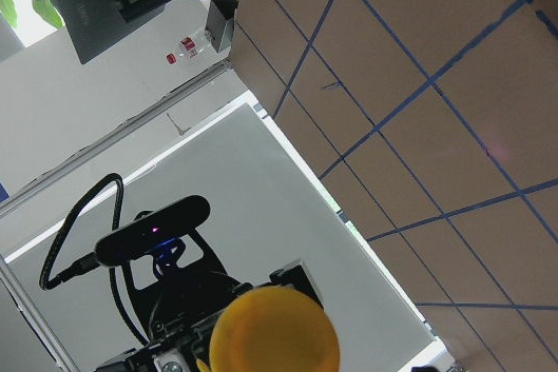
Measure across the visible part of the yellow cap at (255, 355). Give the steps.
Actual size: about 4.1 cm
Endpoints: (210, 355), (339, 355)
Size in pixels = 339 - 210 = 129 px
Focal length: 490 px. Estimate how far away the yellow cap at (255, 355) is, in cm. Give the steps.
Depth = focal length * actual size / size in pixels = 490 * 4.1 / 129 = 15.6 cm
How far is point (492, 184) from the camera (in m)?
0.865
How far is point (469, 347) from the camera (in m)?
1.364
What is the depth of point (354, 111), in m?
1.105
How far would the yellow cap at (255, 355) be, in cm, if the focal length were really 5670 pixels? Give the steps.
Depth = focal length * actual size / size in pixels = 5670 * 4.1 / 129 = 180.2 cm
